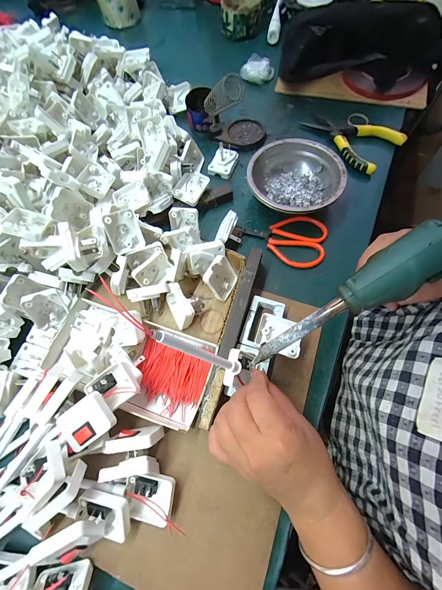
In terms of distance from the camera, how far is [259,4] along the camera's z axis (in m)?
0.505

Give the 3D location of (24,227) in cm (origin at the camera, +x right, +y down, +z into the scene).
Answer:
(-22.7, -7.8, 30.1)

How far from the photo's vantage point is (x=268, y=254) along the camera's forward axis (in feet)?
1.175

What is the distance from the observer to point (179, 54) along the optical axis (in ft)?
2.199

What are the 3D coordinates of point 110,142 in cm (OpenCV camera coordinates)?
(-17.2, -23.7, 40.7)

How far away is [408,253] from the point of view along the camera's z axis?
7.59 inches

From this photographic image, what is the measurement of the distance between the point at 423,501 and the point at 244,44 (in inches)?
29.08

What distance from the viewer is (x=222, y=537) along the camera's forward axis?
247 mm

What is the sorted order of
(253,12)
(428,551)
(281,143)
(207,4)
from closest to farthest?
(428,551) → (281,143) → (253,12) → (207,4)

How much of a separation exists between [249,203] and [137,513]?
1.302 ft

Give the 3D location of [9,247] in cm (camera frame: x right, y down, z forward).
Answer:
(-24.7, -5.6, 30.6)

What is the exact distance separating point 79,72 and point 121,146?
0.204 metres

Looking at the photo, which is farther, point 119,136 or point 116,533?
point 119,136

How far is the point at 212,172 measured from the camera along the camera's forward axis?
0.412 metres

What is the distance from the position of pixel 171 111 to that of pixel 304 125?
9.32 inches

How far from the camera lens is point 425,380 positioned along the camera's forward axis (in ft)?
0.664

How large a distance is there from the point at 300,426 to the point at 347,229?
26.7 centimetres

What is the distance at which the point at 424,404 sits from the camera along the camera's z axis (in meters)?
0.194

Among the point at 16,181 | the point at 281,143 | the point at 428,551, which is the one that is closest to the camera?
the point at 428,551

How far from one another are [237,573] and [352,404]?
19.1 centimetres

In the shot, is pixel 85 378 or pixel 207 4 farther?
pixel 207 4

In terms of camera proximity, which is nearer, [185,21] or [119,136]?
[119,136]

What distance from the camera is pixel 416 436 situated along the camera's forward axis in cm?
18.9
